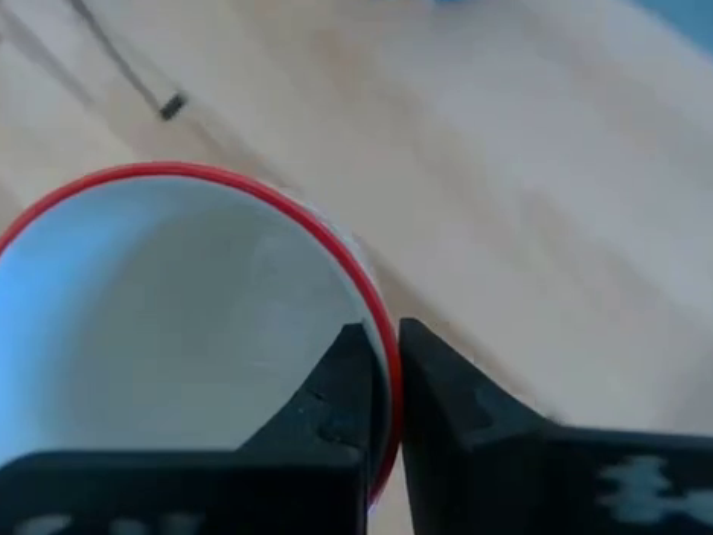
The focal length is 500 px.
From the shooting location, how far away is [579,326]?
15.29 inches

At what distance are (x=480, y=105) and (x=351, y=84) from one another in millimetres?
109

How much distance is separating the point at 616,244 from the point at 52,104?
1.582 ft

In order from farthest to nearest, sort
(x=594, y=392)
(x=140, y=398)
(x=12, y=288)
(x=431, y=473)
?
(x=594, y=392)
(x=140, y=398)
(x=12, y=288)
(x=431, y=473)

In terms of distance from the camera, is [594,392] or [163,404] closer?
[163,404]

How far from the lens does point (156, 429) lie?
0.13 metres

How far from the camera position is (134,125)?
1.348ft

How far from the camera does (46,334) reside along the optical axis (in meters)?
0.12

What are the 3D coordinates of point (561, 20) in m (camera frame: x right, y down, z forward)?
(0.174, -0.210, 0.431)

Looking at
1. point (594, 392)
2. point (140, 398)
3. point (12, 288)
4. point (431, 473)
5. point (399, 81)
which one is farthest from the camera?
point (399, 81)

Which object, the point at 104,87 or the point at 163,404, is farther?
the point at 104,87

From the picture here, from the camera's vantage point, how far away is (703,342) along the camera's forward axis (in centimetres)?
38.8

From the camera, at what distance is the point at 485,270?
395mm

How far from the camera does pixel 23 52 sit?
0.42 m

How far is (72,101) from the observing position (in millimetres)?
414

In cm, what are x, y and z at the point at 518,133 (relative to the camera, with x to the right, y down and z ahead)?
(13.2, -11.0, 41.4)

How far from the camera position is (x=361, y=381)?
0.255 feet

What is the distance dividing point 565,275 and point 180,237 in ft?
1.12

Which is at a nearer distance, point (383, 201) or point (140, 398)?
point (140, 398)

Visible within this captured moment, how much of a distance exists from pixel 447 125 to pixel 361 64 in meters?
0.09

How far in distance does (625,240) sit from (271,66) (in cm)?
32.1

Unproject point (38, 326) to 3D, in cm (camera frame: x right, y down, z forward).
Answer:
(-7.6, 1.4, 11.4)

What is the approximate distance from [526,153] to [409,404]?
369mm
